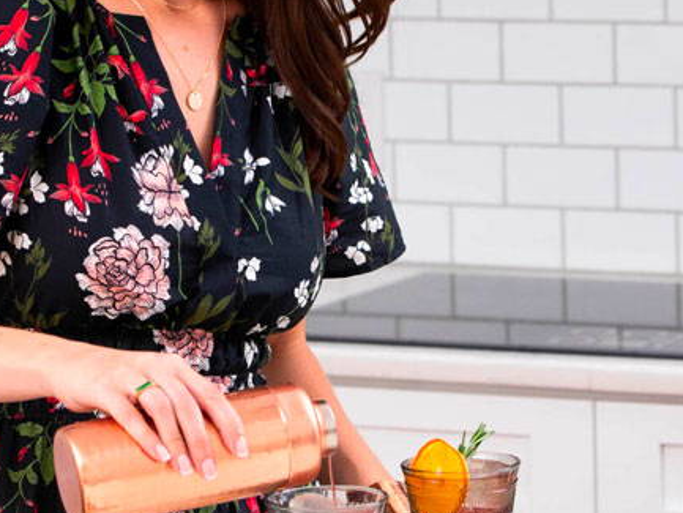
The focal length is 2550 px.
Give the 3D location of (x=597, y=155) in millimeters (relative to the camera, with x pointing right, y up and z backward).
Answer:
(399, 158, -3981)

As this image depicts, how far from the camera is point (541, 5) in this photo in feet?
13.0

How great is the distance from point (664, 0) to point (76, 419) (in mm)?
1903

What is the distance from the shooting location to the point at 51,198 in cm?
208

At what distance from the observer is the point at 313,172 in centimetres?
230

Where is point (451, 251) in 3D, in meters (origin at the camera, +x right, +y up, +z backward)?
(0.18, 0.01, -4.09)

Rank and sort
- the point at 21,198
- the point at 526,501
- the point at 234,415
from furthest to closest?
the point at 526,501
the point at 21,198
the point at 234,415

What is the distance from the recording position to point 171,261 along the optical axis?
2.12 metres

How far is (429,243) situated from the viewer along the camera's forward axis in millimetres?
4104

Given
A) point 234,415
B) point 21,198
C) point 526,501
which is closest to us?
point 234,415

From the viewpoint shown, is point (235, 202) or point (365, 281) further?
point (365, 281)

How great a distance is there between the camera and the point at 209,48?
225 centimetres

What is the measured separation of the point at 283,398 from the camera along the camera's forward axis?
177 cm

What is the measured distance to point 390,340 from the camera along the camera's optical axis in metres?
3.48

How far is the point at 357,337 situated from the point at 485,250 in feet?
2.06

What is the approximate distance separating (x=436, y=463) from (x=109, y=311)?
398 millimetres

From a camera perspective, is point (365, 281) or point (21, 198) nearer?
point (21, 198)

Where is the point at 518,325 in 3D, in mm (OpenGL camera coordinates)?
(248, -97, -3583)

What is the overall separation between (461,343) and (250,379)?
3.95 feet

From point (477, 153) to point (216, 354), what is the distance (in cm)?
186

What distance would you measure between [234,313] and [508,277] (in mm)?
1831

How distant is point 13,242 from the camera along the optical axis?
2088 mm

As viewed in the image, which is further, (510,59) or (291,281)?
(510,59)
